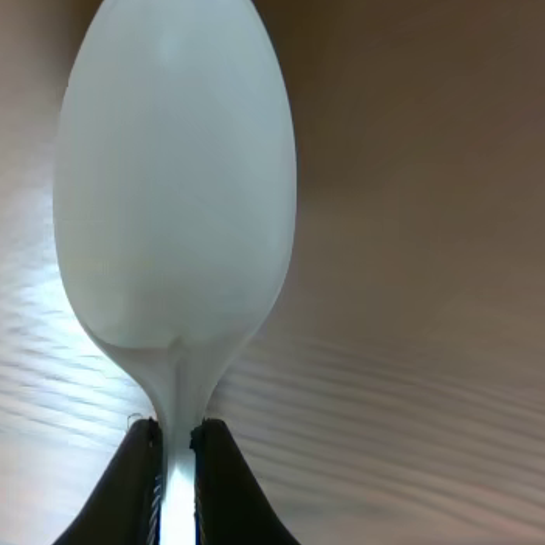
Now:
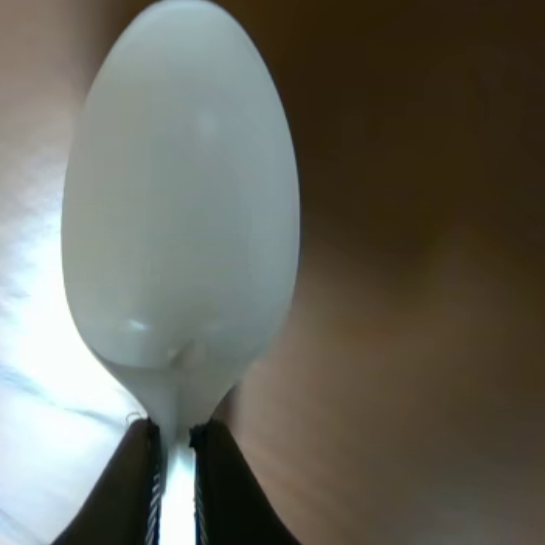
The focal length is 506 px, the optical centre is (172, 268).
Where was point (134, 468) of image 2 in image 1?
on the gripper
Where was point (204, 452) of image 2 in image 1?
on the gripper
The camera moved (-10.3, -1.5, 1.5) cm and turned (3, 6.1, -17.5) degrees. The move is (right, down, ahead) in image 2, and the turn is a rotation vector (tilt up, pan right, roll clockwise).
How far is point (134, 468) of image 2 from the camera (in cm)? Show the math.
In image 1: it moves with the camera, so can't triangulate
Depth by eye ≈ 7.1 cm
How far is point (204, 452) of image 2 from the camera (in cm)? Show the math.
In image 1: it moves with the camera, so can't triangulate
Depth by eye ≈ 7.7 cm
